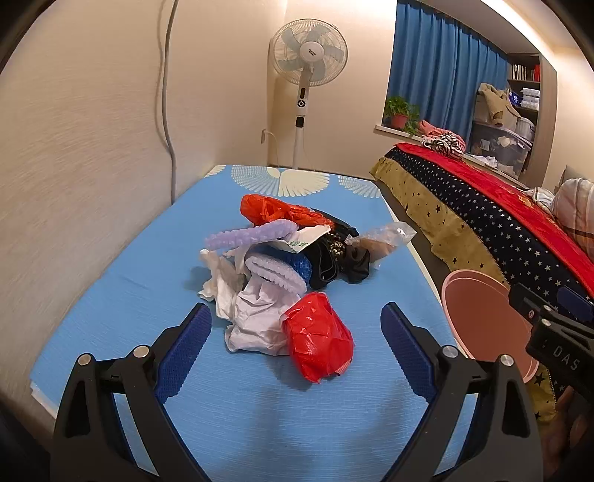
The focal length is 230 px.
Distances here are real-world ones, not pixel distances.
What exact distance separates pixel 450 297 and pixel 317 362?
329 mm

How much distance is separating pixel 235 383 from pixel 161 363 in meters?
0.129

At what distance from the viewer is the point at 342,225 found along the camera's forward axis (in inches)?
12.92

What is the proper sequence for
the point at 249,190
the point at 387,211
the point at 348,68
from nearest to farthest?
the point at 387,211, the point at 249,190, the point at 348,68

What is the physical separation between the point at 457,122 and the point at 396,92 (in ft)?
2.589

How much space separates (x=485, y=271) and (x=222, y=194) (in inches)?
24.71

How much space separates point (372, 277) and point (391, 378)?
150 millimetres

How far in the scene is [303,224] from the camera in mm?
326

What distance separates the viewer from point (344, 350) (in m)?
0.181

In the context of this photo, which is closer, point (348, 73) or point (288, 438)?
point (288, 438)

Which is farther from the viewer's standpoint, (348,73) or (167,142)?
(348,73)

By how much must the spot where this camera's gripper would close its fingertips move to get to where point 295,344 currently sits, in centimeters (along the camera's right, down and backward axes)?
(-0.1, 4.6, -3.7)

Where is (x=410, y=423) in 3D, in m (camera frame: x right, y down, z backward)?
(0.099, 0.157, -0.134)

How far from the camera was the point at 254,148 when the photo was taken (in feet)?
3.676

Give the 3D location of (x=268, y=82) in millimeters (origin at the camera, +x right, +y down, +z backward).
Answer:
(-167, -938, -1101)

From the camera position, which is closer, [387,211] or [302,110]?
[387,211]

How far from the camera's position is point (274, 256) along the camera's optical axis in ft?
0.826

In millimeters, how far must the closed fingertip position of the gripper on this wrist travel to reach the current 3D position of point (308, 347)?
61

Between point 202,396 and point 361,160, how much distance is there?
169.9 cm

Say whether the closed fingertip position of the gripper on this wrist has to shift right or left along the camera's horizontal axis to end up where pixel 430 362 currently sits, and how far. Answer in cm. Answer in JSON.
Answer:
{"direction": "right", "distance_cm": 4.6}

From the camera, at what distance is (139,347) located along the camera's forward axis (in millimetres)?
64

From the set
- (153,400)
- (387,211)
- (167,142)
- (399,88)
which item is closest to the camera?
(153,400)

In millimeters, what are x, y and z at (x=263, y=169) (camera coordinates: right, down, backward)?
(-92, -202, -608)

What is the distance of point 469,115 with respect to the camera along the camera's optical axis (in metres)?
1.679

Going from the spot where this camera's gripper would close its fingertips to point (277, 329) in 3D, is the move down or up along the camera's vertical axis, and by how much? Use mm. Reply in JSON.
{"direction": "down", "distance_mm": 43}

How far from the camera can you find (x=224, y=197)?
0.462 metres

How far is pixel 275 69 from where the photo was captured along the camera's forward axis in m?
1.000
